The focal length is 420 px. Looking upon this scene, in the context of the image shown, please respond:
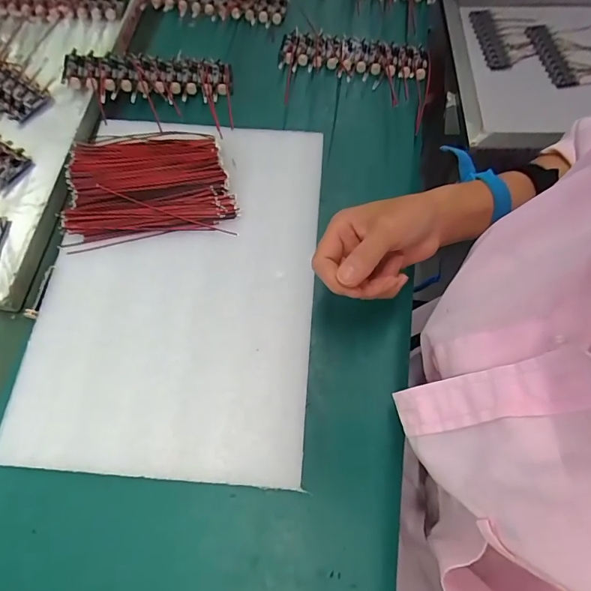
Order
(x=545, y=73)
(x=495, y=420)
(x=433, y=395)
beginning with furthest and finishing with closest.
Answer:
(x=545, y=73) → (x=433, y=395) → (x=495, y=420)

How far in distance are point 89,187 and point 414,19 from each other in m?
0.42

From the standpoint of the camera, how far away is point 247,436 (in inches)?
11.91

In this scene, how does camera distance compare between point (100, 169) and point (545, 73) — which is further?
point (545, 73)

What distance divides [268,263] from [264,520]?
194mm

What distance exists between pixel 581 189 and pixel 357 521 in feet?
0.81

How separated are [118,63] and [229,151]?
16.2 centimetres

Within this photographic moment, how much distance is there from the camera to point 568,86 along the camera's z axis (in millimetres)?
809

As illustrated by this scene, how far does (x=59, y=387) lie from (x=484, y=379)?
294mm

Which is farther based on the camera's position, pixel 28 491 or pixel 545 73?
pixel 545 73

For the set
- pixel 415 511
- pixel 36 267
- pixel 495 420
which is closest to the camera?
pixel 495 420

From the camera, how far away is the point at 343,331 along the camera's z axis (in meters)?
0.34

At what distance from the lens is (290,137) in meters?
0.41

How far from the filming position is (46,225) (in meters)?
0.36

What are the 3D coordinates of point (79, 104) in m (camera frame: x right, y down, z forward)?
(-0.211, -0.186, 0.413)

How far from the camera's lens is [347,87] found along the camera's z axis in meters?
0.45

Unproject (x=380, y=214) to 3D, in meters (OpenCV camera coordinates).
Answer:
(0.057, -0.055, 0.285)

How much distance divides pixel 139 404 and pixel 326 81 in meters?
0.38

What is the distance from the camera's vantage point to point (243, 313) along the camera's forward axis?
1.121ft

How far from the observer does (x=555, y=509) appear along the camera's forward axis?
0.19 metres

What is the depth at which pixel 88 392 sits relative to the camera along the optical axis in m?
0.32

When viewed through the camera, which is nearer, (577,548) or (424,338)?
(577,548)

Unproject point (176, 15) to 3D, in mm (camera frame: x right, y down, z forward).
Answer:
(-134, -315, 475)
